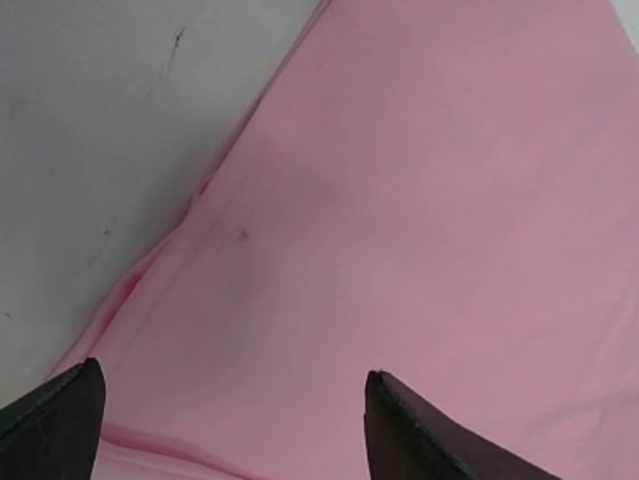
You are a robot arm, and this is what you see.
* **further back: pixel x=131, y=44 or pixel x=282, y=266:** pixel x=282, y=266
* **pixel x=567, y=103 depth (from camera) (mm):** 258
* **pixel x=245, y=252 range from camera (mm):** 212
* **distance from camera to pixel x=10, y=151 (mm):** 164
